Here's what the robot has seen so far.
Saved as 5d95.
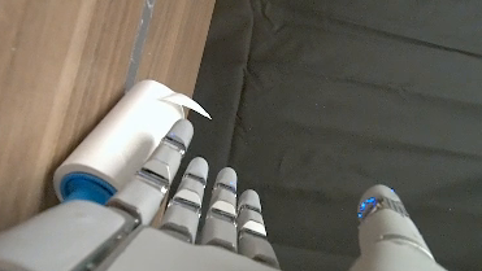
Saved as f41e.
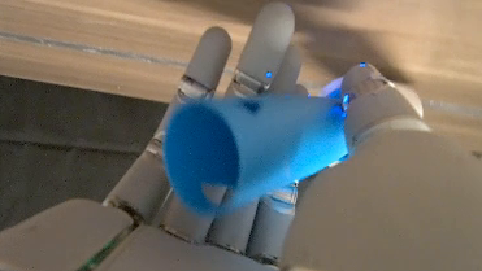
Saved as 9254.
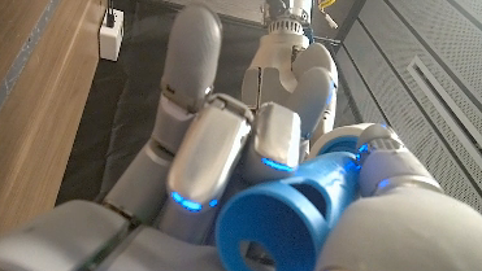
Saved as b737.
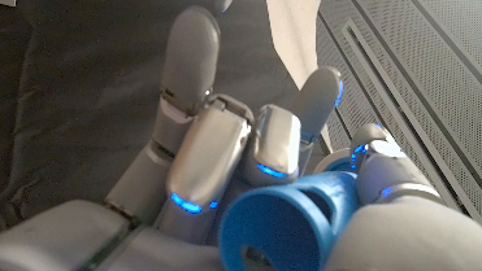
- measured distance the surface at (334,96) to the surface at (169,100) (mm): 67
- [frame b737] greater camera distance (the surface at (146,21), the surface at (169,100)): surface at (146,21)
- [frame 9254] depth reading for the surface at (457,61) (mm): 1203
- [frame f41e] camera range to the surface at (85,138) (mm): 507
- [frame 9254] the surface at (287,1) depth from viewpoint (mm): 321
